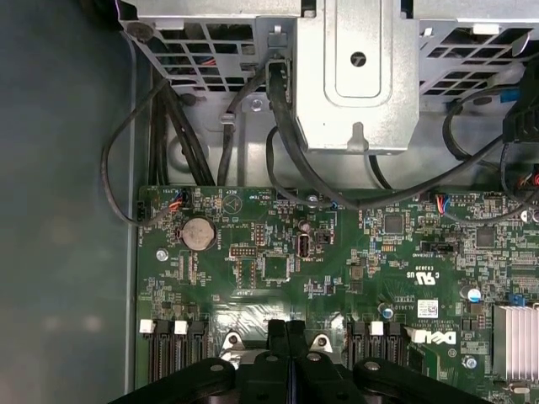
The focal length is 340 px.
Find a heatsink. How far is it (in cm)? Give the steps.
Location: (516, 337)
Endpoints: (515, 306), (515, 380)
Span in the image = 380 - 306 = 74 px
Actual span: about 4.5 cm
Depth = focal length * actual span / span in the image = 340 * 4.5 / 74 = 20.7 cm
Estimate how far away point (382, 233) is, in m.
0.210
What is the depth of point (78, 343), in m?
0.154
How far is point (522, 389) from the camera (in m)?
0.205
